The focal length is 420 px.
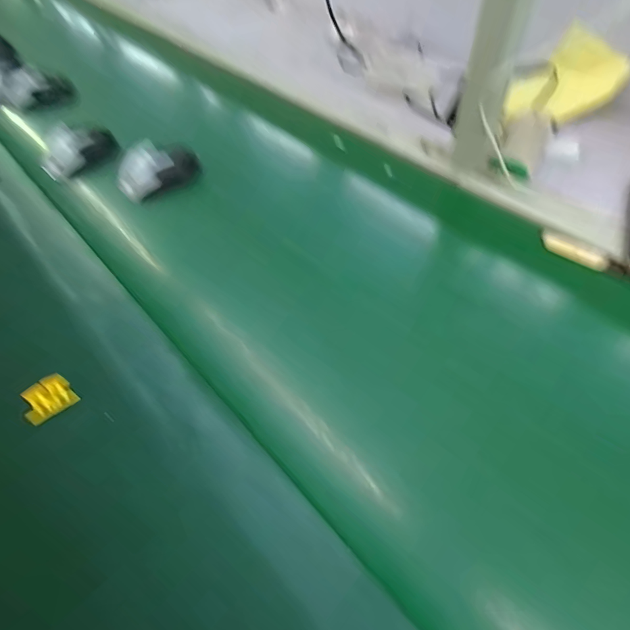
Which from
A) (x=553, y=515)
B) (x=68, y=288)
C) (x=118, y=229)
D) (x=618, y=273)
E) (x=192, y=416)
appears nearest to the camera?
(x=618, y=273)

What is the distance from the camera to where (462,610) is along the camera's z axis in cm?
68.4

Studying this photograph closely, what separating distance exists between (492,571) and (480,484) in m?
0.136

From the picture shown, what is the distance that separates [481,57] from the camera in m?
0.436

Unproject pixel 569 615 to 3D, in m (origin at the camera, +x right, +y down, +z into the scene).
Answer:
(0.383, 0.453, 0.627)

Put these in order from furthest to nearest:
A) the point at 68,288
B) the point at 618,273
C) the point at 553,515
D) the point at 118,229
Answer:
the point at 68,288 → the point at 553,515 → the point at 118,229 → the point at 618,273

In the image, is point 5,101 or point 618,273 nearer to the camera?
point 618,273

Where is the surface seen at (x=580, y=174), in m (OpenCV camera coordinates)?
(0.351, -0.185, 0.550)

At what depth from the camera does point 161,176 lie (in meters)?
0.593

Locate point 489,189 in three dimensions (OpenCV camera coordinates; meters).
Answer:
(0.224, -0.161, 0.535)

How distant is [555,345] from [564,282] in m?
0.115

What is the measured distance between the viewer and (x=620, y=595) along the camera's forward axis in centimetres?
60.7

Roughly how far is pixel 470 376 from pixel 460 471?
0.575 ft

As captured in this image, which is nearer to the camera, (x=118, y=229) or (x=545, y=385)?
(x=118, y=229)

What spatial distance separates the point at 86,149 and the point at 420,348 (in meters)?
0.647

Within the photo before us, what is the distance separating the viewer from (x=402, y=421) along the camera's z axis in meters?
0.784

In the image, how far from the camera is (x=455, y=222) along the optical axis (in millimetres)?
738

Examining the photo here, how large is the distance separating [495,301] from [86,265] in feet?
2.428

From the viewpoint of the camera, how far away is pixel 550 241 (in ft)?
1.535

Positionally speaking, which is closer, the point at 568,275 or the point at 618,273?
the point at 618,273

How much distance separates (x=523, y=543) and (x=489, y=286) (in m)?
0.442

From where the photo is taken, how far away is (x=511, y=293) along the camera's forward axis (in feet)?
2.519

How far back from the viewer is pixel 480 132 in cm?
48.6
